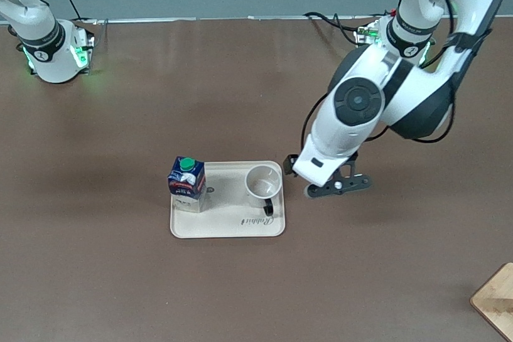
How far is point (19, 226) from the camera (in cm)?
112.4
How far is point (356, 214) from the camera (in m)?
1.11
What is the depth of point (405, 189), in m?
1.14
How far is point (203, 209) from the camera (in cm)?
112.9
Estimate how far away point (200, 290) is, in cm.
105.3
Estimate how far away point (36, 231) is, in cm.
111.9
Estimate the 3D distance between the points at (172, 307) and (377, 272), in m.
0.53
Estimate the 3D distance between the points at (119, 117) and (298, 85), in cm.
55.0
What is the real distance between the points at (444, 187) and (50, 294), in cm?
108.9
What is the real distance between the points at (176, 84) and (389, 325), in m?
0.90
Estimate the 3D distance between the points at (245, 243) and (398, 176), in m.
0.47
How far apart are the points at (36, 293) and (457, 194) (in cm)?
114.8
